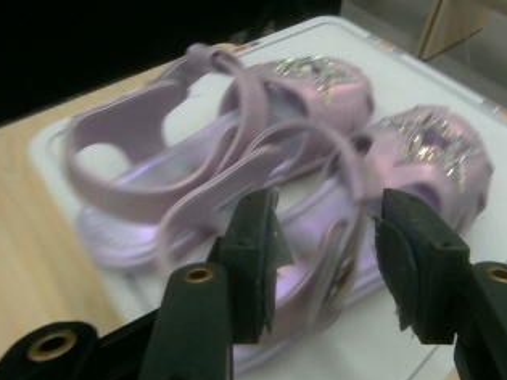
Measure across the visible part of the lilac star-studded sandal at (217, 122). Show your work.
True span ≈ 14.7 cm
Edges: (79, 213), (321, 56)
Apparent span = √((321 - 79)² + (213 - 56)²) = 288 px
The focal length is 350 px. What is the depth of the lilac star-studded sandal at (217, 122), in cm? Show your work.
Depth = focal length × true span / apparent span = 350 × 14.7 / 288 = 17.9 cm
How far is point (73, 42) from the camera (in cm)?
111.5
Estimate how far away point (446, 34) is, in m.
1.595
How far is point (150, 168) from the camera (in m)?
0.171
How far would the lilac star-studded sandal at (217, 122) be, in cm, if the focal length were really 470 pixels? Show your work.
Depth = focal length × true span / apparent span = 470 × 14.7 / 288 = 24.0 cm
